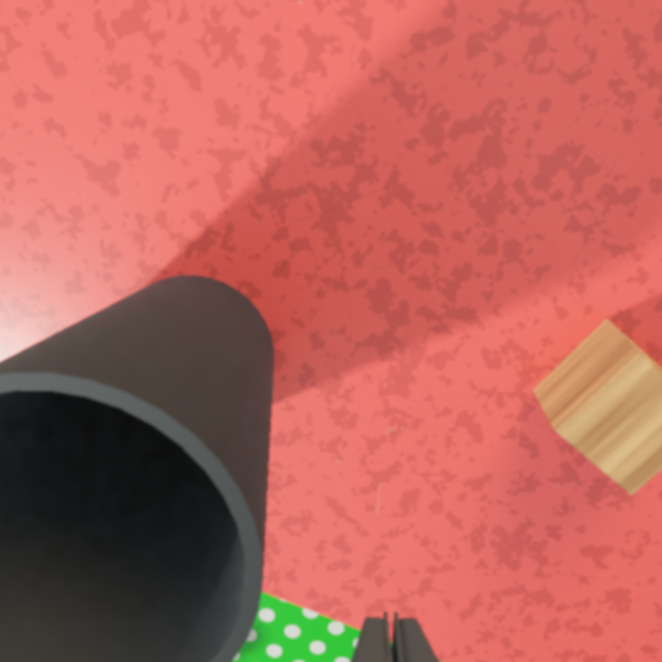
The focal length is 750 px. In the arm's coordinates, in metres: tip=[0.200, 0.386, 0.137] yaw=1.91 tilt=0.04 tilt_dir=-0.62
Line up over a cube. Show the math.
Cube: pixel (620, 407)
Where the gripper would land: (379, 380)
Offset right in the image: about 0.062 m
Offset up in the image: about 0.007 m, ignoring height (the point only appears below the landing spot because of the viewpoint)
Image right, in the arm's axes = (cos(yaw), sin(yaw)) = (cos(1.91), sin(1.91)) = (-0.333, 0.943)
Image up, in the arm's axes = (-sin(yaw), cos(yaw)) = (-0.943, -0.333)
Move = offset right * image right + offset up * image up = 0.062 * (-0.333, 0.943) + 0.007 * (-0.943, -0.333) = (-0.027, 0.056) m
New position = tip + move = (0.200, 0.386) + (-0.027, 0.056) = (0.173, 0.442) m
Length of the move = sqrt((-0.027)^2 + 0.056^2) = 0.062 m
Lined up before the move (within 0.02 m)? 0.062 >= 0.02, so no
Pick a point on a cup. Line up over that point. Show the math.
Cup: pixel (87, 507)
Where the gripper would land: (379, 380)
Offset right in the image: about -0.072 m
Offset up in the image: about -0.015 m
Image right, in the arm's axes = (cos(yaw), sin(yaw)) = (cos(1.91), sin(1.91)) = (-0.333, 0.943)
Image up, in the arm's axes = (-sin(yaw), cos(yaw)) = (-0.943, -0.333)
Move = offset right * image right + offset up * image up = -0.072 * (-0.333, 0.943) + (-0.015) * (-0.943, -0.333) = (0.038, -0.063) m
New position = tip + move = (0.200, 0.386) + (0.038, -0.063) = (0.238, 0.323) m
Length of the move = sqrt(0.038^2 + (-0.063)^2) = 0.074 m
Lined up before the move (within 0.02 m)? 0.074 >= 0.02, so no
